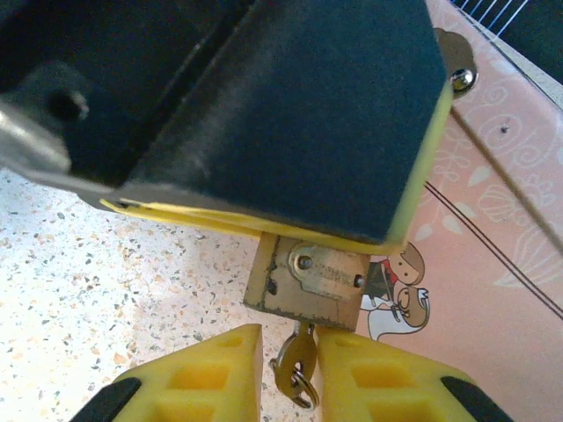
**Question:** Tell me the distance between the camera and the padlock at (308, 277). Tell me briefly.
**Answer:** Close to 73 mm.

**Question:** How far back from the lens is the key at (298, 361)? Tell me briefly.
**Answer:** Looks like 80 mm.

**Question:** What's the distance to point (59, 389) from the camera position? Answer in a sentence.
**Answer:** It's 131 mm away.

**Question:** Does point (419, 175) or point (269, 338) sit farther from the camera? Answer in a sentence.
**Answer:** Point (269, 338) is the farther one.

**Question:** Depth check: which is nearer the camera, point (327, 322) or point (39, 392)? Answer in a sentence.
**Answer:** Pretty sure it's point (327, 322).

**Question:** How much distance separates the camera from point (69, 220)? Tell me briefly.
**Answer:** 169 mm, roughly.

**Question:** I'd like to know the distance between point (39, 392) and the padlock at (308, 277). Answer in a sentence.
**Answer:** It's about 125 mm.

